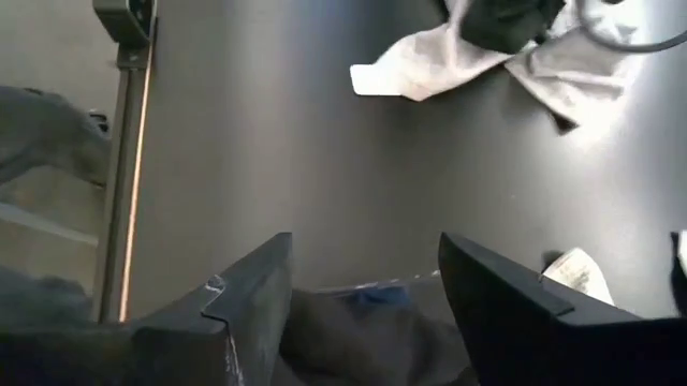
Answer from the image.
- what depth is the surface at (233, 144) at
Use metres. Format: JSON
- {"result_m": 0.306}
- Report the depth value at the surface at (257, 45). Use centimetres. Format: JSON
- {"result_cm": 33.5}
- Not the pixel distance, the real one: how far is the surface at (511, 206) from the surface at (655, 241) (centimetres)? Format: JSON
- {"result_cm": 17.7}
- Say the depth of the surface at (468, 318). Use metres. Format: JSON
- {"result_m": 0.089}
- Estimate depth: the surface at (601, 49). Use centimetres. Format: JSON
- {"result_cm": 36.6}
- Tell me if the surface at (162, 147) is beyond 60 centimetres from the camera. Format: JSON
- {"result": false}
